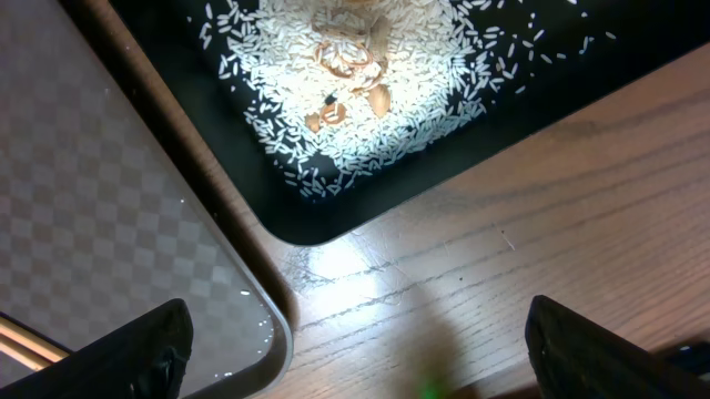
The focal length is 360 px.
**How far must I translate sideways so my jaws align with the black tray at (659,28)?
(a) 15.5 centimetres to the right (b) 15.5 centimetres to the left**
(a)

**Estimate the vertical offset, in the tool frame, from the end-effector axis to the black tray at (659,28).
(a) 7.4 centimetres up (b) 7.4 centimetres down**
(a)

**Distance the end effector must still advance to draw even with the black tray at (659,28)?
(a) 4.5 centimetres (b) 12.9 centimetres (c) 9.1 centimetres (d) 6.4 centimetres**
(b)

